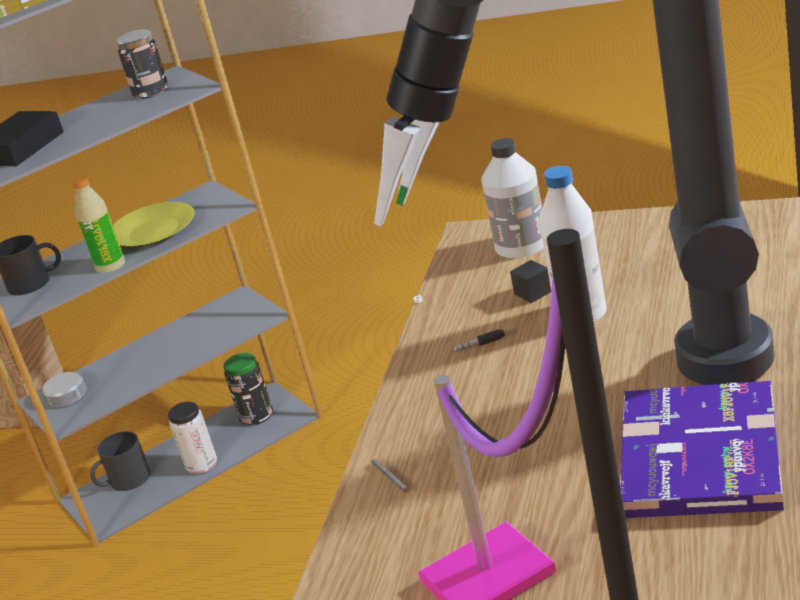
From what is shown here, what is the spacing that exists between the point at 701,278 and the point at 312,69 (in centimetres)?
370.3

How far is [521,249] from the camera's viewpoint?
1.772 m

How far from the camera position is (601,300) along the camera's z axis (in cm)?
161.4

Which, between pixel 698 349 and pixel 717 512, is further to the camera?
pixel 698 349

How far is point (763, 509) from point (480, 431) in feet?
1.033

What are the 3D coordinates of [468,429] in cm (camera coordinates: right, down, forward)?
(5.7, 10.8, 116.3)

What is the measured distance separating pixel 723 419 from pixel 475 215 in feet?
7.860

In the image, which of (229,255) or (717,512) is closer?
(717,512)

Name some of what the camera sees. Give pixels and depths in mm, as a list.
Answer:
- plug (482, 339): 1614 mm
- box (700, 451): 1342 mm

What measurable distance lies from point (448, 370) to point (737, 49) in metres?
3.038

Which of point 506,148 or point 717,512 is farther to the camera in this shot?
point 506,148

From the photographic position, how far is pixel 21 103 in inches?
208.56

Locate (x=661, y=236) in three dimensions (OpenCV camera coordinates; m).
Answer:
(0.329, -0.080, 1.750)

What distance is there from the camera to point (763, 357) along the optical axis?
1.447m

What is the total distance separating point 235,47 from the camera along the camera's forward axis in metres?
5.262

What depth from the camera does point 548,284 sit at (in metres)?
1.684

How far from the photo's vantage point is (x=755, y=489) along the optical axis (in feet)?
4.199

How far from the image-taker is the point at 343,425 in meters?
3.033
